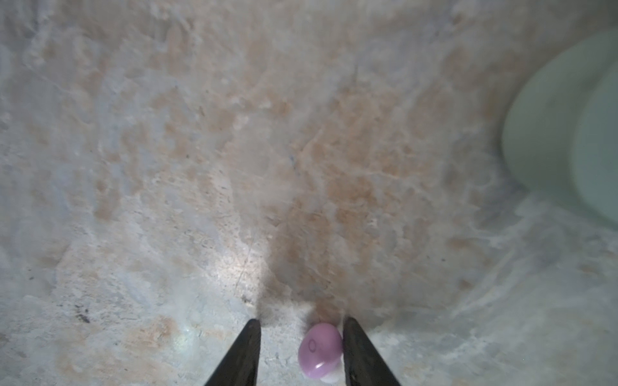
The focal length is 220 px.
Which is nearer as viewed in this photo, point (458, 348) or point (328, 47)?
point (328, 47)

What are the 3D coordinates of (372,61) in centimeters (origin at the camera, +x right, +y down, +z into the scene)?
(2.2, -4.0, 6.4)

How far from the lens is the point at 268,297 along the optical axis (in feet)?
0.313

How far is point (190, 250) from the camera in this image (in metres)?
0.092

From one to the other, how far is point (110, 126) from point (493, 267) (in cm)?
15.0

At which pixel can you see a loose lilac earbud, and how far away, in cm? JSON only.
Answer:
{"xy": [319, 351], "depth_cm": 8.8}

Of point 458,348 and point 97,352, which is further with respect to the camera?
point 97,352

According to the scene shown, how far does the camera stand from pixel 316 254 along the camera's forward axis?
0.284 feet

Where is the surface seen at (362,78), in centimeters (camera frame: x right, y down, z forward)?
(1.9, -3.6, 6.6)

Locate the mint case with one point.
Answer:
(568, 133)

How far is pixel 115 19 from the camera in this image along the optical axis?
0.068 metres

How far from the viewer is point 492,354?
0.094 metres

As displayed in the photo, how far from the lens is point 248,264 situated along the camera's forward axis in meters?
0.091

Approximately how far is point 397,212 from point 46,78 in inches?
5.16

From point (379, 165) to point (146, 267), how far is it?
0.106 meters

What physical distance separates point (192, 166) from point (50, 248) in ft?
0.273

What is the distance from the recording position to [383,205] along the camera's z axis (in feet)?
0.254

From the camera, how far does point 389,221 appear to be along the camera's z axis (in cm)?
7.9

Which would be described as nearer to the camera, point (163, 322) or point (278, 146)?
point (278, 146)
